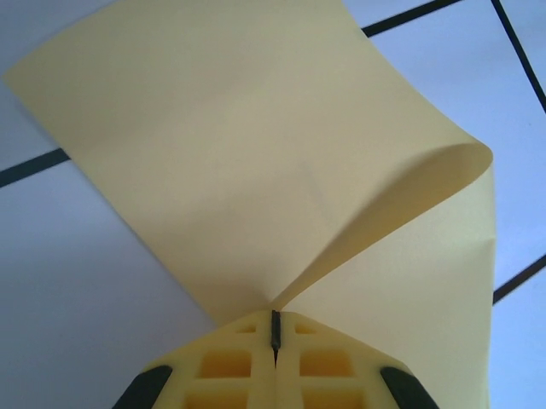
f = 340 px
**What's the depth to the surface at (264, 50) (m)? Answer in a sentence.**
Measured from the camera, the surface at (264, 50) is 0.104 m away.

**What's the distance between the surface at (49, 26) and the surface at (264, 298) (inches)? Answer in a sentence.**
In the real scene, the surface at (49, 26) and the surface at (264, 298) are separated by 3.7 in, point to point.

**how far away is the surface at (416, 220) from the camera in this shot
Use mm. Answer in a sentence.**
The z-distance from the camera to the surface at (416, 220) is 108 mm.

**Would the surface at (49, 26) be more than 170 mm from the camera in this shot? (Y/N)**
N

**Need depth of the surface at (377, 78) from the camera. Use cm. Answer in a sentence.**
Seen from the camera, the surface at (377, 78) lies at a depth of 11.2 cm.

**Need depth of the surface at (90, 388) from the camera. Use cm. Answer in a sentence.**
In camera coordinates, the surface at (90, 388) has a depth of 8.5 cm.

